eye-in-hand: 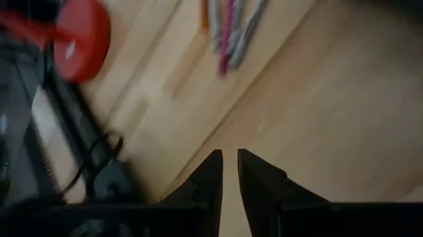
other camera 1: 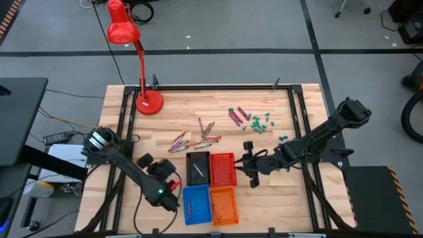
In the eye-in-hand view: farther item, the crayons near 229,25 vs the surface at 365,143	The crayons near 229,25.
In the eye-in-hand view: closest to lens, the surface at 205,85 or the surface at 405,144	The surface at 405,144.
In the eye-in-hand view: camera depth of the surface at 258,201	7.4 centimeters.
